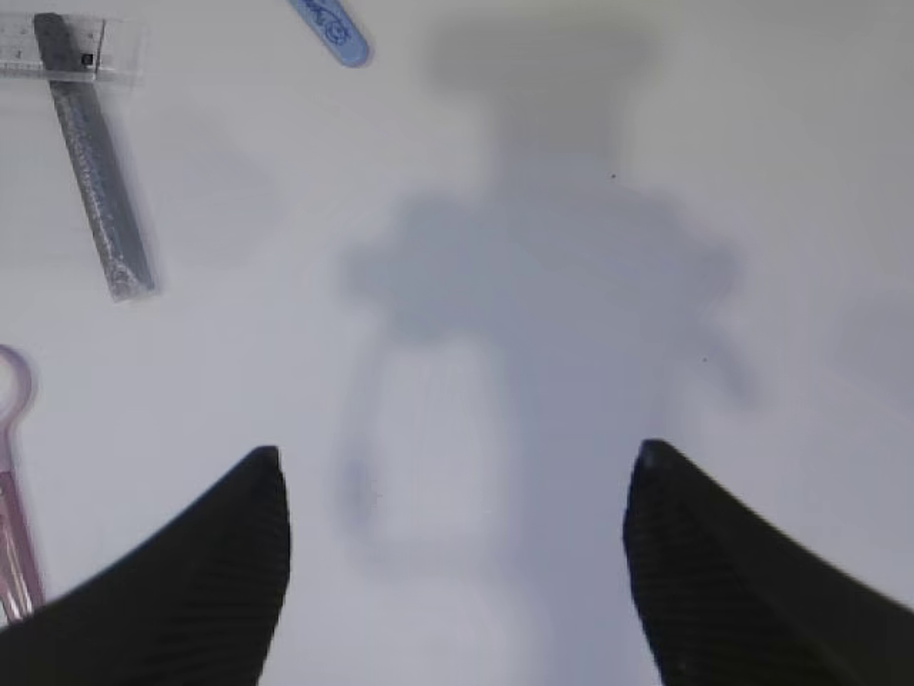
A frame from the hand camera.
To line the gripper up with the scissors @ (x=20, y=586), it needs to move 18.0 centimetres to the left.
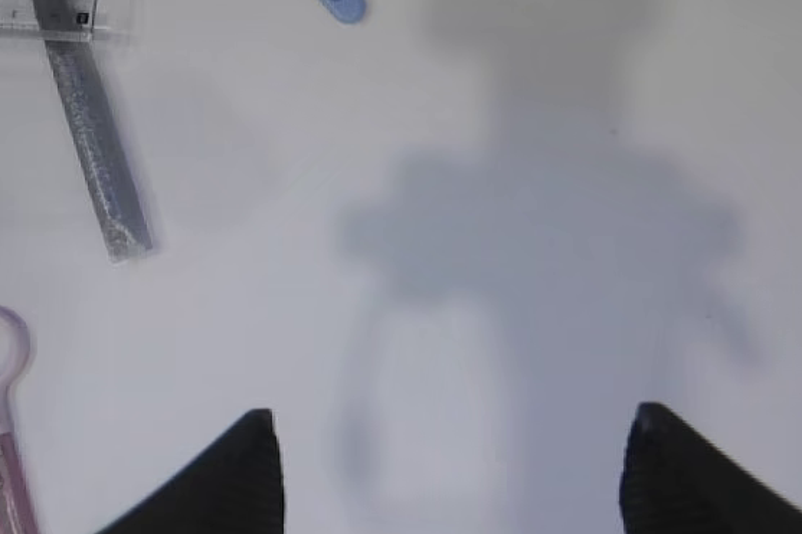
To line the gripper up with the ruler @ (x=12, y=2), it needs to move 18.6 centimetres to the left.
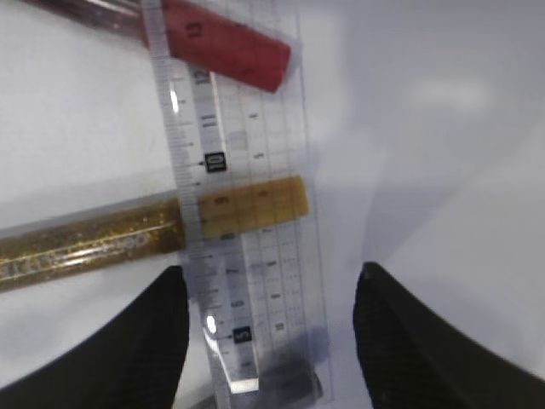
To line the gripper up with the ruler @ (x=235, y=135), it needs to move 0.9 centimetres to the left.
